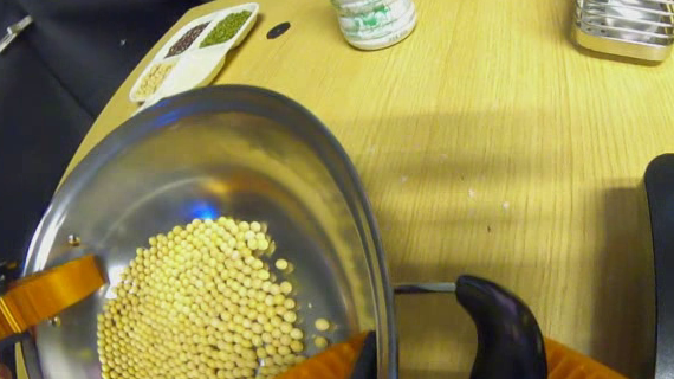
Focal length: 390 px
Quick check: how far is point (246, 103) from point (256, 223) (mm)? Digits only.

81

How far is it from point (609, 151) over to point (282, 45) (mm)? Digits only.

314

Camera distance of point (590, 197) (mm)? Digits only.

162

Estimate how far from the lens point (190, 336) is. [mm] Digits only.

210

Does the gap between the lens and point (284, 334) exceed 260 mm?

no

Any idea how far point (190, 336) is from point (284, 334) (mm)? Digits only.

71

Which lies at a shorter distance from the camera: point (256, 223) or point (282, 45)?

point (256, 223)

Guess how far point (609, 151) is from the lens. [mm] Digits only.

169

